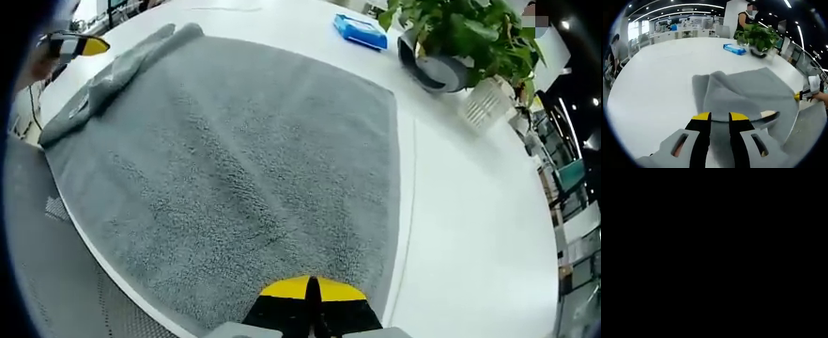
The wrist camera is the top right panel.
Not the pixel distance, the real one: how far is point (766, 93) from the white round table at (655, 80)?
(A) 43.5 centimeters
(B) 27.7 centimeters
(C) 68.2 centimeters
(A)
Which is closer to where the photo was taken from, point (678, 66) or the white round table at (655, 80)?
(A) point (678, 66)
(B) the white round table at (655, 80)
(B)
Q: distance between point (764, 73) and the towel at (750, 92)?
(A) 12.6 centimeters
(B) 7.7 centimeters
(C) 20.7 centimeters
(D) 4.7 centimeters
(C)
